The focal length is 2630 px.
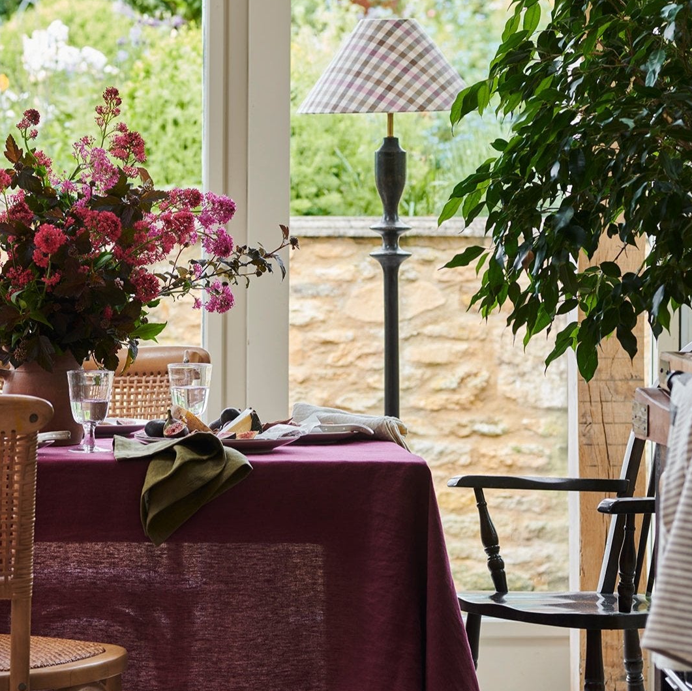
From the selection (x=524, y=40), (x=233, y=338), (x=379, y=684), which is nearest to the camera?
(x=379, y=684)

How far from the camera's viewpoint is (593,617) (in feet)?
16.0

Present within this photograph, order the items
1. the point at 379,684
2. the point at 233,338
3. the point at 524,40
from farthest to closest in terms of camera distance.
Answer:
the point at 233,338
the point at 524,40
the point at 379,684

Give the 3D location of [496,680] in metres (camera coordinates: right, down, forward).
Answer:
(0.40, 0.89, 6.94)

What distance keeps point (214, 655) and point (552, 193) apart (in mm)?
1101

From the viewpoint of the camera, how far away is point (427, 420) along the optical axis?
7.05m

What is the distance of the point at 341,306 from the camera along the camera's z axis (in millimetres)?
7069

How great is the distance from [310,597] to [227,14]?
2926mm

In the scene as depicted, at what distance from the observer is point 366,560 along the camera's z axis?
4.19 m

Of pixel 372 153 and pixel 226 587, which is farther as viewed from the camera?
pixel 372 153

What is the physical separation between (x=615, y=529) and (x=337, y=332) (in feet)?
6.02

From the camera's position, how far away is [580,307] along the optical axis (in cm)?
523

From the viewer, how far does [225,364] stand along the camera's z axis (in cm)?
692

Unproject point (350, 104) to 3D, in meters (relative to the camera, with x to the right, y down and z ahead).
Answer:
(0.01, -0.57, 6.27)

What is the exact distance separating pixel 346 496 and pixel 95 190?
87 cm

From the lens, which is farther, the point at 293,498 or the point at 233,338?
the point at 233,338

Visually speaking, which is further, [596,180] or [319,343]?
[319,343]

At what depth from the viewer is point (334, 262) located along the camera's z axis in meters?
7.07

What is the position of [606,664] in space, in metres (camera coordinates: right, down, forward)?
(0.66, 0.81, 6.65)

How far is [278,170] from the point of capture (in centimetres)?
690

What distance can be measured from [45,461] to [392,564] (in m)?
0.59

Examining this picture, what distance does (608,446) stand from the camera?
6.72 metres

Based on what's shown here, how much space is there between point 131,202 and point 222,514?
72cm
